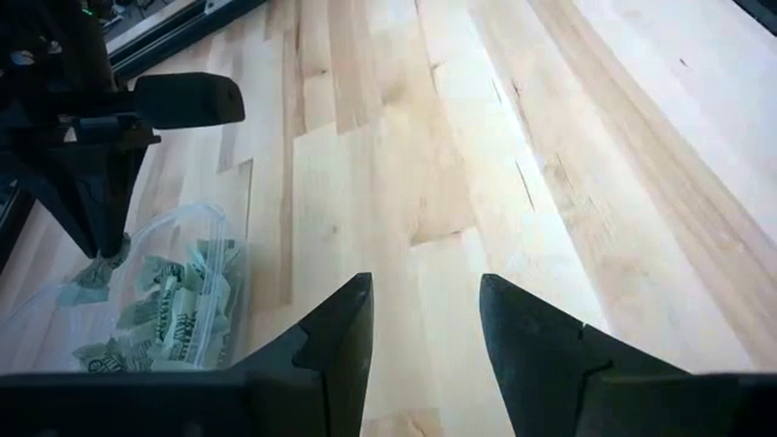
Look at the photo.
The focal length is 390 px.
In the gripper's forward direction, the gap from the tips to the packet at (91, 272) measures 4.4 inches.
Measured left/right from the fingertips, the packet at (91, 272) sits 7.5 inches left.
